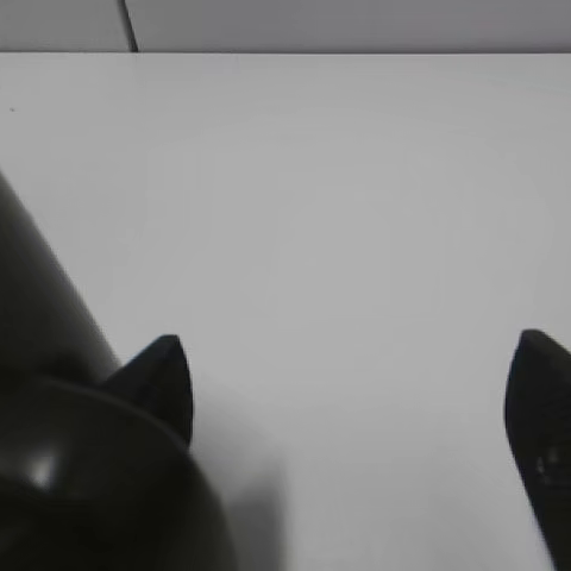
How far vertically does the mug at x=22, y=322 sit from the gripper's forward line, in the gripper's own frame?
0.032 m up
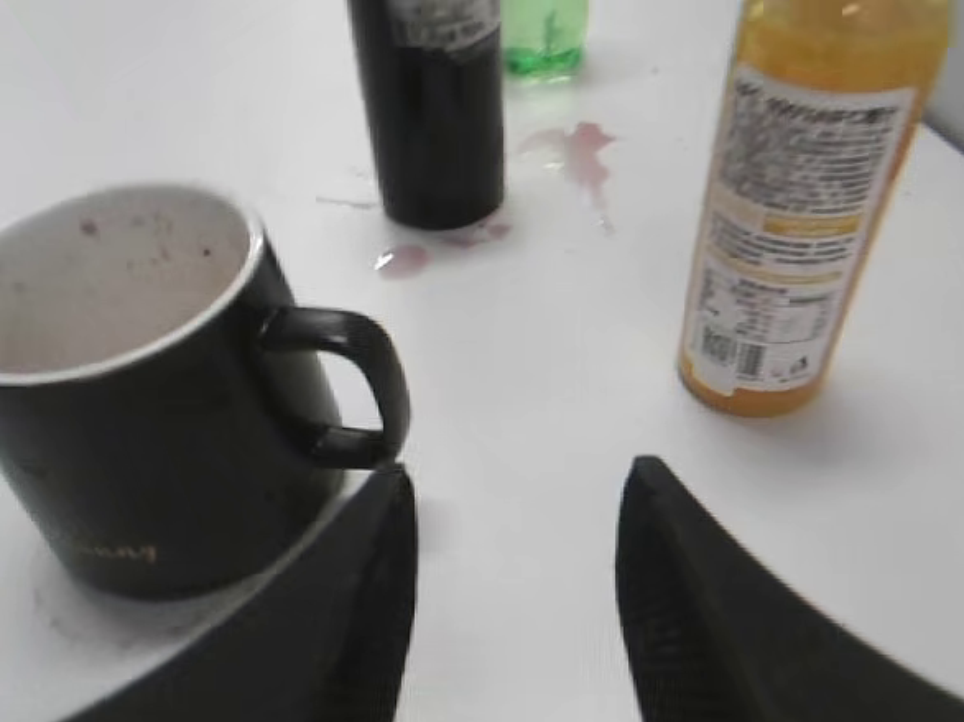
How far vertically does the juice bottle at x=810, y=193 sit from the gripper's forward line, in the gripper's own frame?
0.026 m up
